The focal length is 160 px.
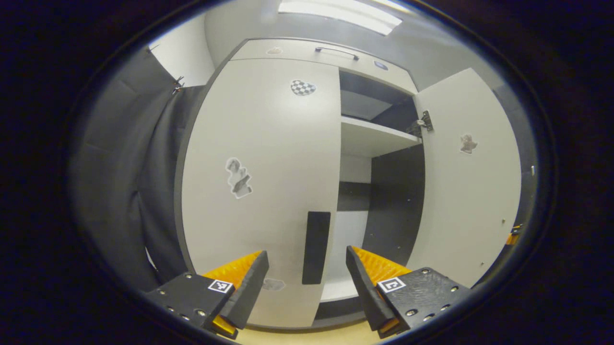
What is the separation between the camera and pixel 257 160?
212 mm

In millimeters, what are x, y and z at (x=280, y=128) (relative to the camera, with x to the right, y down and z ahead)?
(-38, -80, 221)

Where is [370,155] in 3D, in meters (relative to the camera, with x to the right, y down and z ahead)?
(0.228, -0.076, 0.502)

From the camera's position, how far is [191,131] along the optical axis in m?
0.195

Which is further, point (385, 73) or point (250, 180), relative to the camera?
point (385, 73)

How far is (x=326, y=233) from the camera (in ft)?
0.581

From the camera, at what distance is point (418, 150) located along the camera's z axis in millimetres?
318

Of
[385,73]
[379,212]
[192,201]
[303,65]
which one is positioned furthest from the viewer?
[379,212]

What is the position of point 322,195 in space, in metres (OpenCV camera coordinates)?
(0.025, 0.035, 0.225)

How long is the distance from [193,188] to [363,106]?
0.490 m

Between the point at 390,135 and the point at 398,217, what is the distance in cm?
27.1

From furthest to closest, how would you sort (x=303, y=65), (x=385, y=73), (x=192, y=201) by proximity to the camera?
(x=385, y=73) → (x=303, y=65) → (x=192, y=201)

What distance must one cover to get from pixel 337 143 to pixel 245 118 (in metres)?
0.154

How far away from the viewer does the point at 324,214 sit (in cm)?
17.9

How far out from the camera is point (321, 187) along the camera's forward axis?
0.739 ft

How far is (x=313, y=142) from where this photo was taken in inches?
8.97

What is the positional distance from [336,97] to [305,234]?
268 mm

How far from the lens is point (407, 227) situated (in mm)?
340

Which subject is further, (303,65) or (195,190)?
(303,65)

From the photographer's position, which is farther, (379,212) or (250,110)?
(379,212)

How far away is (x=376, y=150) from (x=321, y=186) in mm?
297

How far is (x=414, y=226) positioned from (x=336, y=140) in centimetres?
33.7

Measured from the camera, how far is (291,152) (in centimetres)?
22.1
